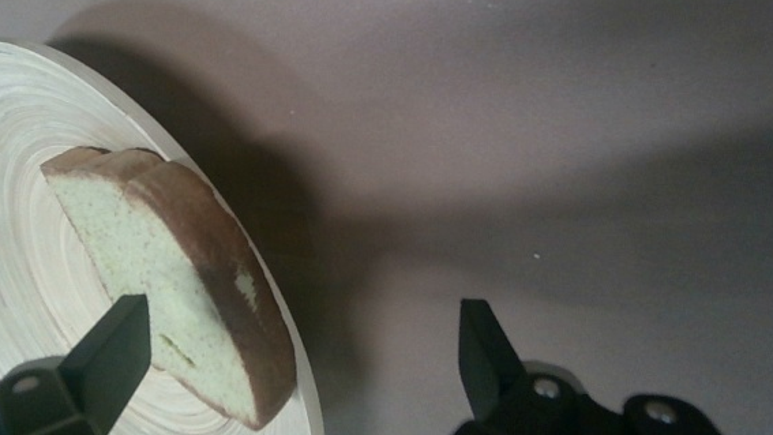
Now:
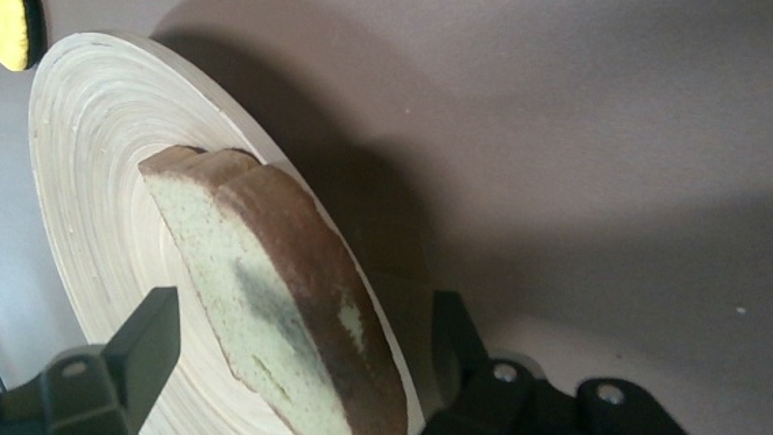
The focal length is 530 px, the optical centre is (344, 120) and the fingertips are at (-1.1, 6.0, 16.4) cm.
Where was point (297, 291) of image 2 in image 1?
[200, 264]
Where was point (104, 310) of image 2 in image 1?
out of view
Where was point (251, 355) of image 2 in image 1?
[158, 333]
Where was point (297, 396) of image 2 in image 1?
[202, 360]
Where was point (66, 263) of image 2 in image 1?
out of view
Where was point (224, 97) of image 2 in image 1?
[128, 102]
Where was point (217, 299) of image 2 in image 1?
[124, 286]
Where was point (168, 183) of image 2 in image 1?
[75, 182]
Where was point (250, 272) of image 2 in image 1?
[157, 254]
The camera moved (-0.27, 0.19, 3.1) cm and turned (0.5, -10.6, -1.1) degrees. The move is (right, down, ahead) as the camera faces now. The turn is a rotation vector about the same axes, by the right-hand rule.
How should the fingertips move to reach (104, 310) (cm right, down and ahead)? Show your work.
Match in image 1: out of view, so can't triangulate
Depth: about 35.2 cm
Right of the camera: about -16.1 cm
Down from the camera: about 12.7 cm
Offset = (right, down, depth) - fingertips = (-16.1, 12.7, 35.2) - (-1.1, 6.0, 16.4) = (-15.0, 6.7, 18.8) cm
Between the fingers? no
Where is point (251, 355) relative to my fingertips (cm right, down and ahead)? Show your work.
Match in image 1: (158, 333)
Lens distortion: small
Corrected for the turn = (158, 333) rotated by (-0.5, 10.6, 1.1) degrees = (258, 326)
Parallax in y = 326 - 355 = -29 px
Pixels from centre = 326 - 120 = 206 px
Depth = (focal length * move down - pixels from centre * move ahead) / parallax = (530 * 0.19 - 206 * 3.1) / (-29) = (100.7 - 638.6) / (-29) = -537.9 / (-29) = 18.5 cm
Right of the camera = (x - centre x) * depth / focal length = (251 - 344) * 18.5 / 530 = -3.2 cm
Down from the camera = (y - centre y) * depth / focal length = (355 - 120) * 18.5 / 530 = 8.2 cm
Offset = (right, down, depth) - fingertips = (-3.2, 8.2, 18.5) - (-1.1, 6.0, 16.4) = (-2.1, 2.2, 2.1) cm
Between the fingers? no
